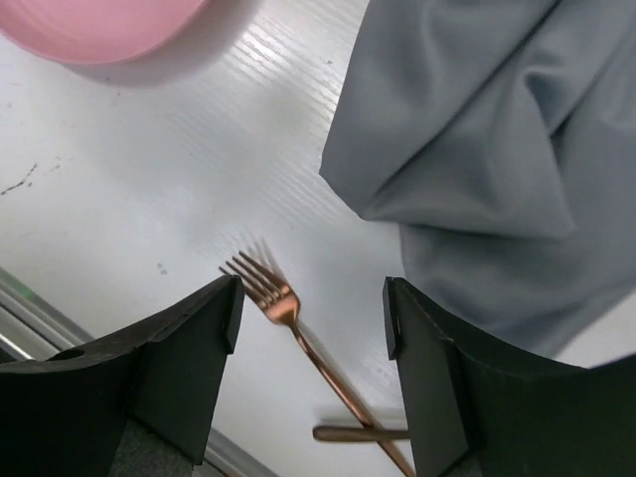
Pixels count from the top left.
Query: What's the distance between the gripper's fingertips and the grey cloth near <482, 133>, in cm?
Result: 12.0 centimeters
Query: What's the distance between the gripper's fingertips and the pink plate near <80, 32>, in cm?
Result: 23.2 centimeters
